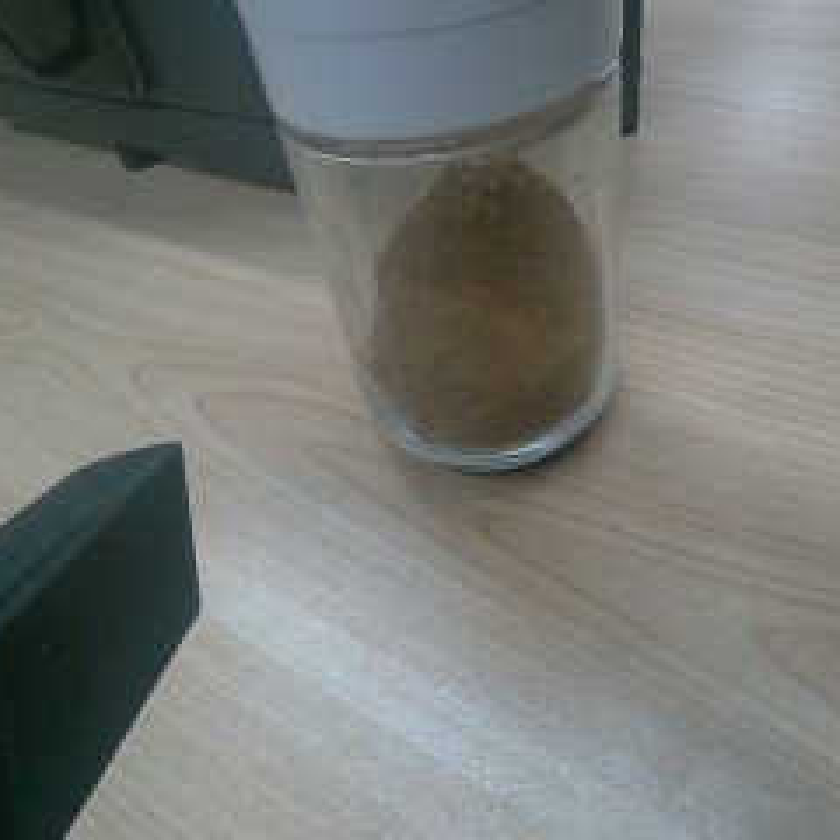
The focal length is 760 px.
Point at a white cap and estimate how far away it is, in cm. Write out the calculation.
Pixel: (379, 68)
Opposite edges: (260, 70), (603, 70)
Apparent span = 603 - 260 = 343 px
Actual span ≈ 4.8 cm
Distance from the camera = focal length · actual span / apparent span = 760 · 4.8 / 343 = 10.6 cm
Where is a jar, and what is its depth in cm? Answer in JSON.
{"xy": [442, 99], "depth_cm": 9.9}
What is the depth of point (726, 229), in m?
0.21
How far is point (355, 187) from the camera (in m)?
0.11
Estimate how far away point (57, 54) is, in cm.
25.9
